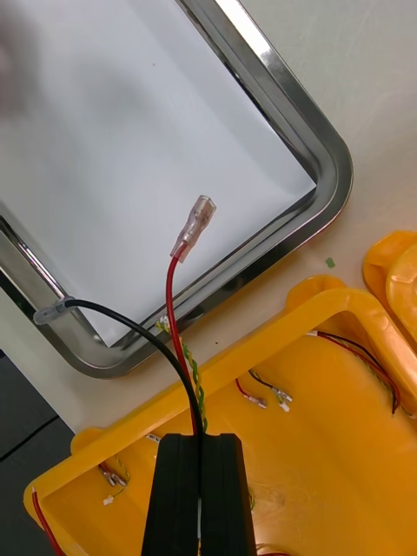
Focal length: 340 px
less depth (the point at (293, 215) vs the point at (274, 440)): The point at (293, 215)
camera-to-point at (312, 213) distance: 23.0 cm
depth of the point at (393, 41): 22.4 cm
